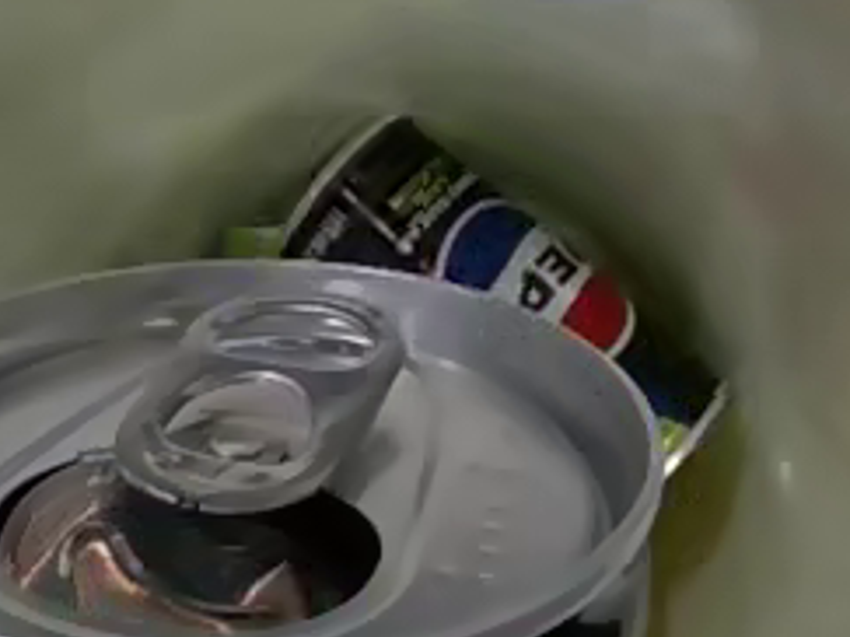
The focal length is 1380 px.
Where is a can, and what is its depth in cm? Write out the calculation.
Position in the image: (386, 194)
Endpoints: (314, 182), (721, 384)
Span in the image = sqrt((721 - 314)**2 + (384 - 182)**2) = 454 px
Physical span ~ 10.8 cm
Depth = focal length * physical span / span in the image = 1380 * 10.8 / 454 = 32.8 cm
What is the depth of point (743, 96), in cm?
24.9
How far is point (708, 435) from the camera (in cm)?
33.0
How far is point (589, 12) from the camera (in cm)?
25.7
